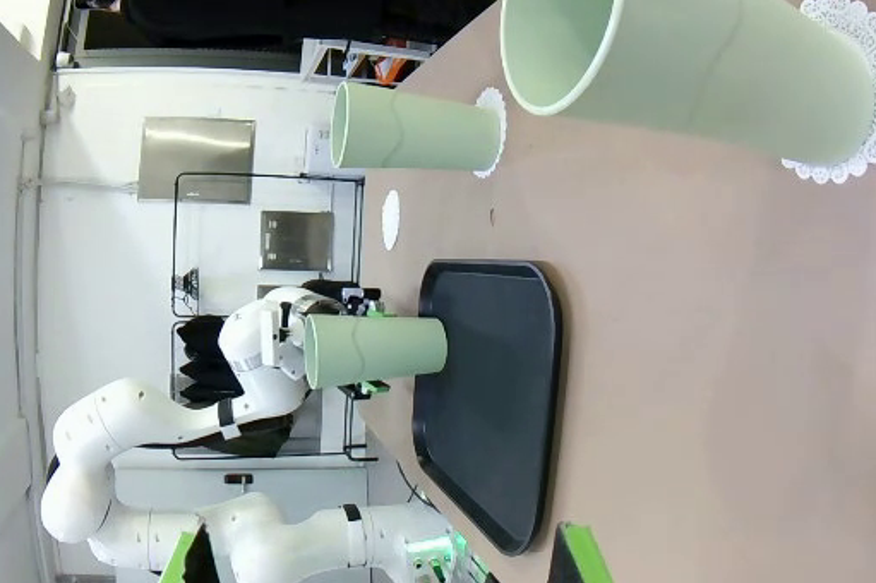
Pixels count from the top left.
Grasp planning: width of the mint-green cup @ (x=348, y=348) (cm)?
7.1 centimetres
What's the z-distance of the mint-green cup @ (x=348, y=348) from the camera (cm)?
68.8 centimetres
Longest visible extent of the mint-green cup @ (x=348, y=348) (cm)?
16.5 centimetres
